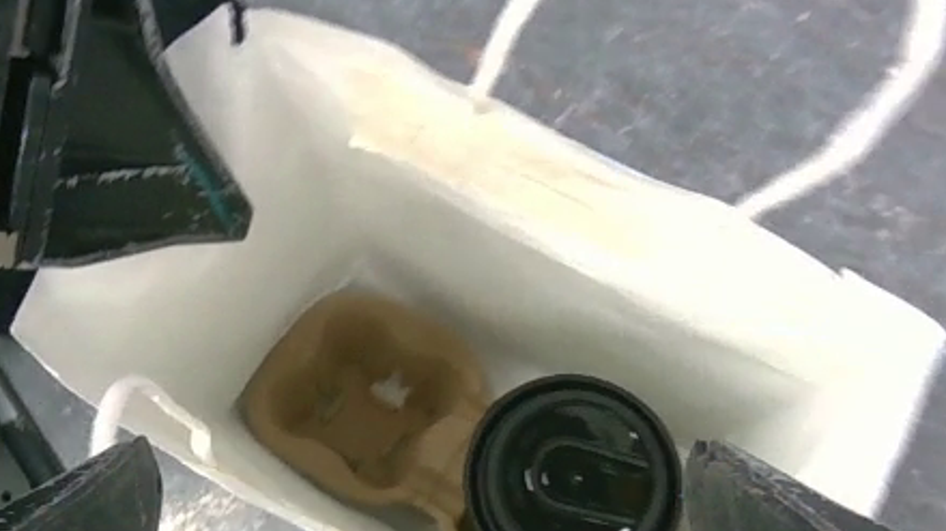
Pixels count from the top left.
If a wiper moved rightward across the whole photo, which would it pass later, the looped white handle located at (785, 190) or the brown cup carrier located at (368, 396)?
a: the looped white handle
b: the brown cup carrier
a
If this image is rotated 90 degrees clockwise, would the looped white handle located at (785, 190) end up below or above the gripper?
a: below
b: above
a
